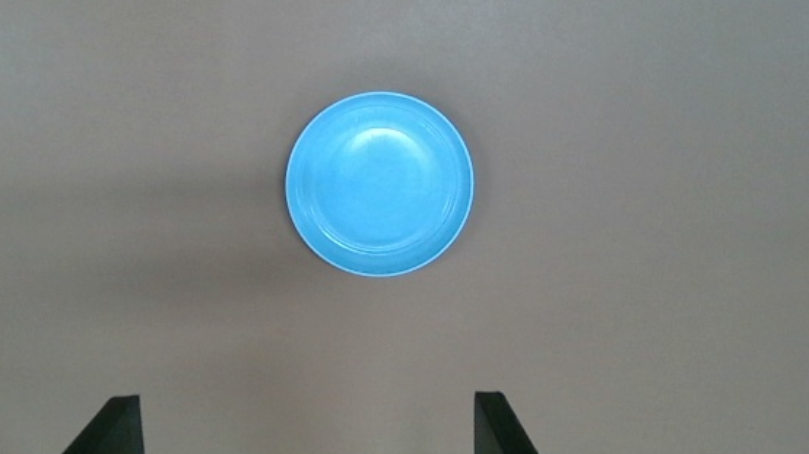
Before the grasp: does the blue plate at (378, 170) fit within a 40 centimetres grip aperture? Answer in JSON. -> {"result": true}
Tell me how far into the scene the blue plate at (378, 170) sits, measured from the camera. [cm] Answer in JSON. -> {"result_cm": 60.7}
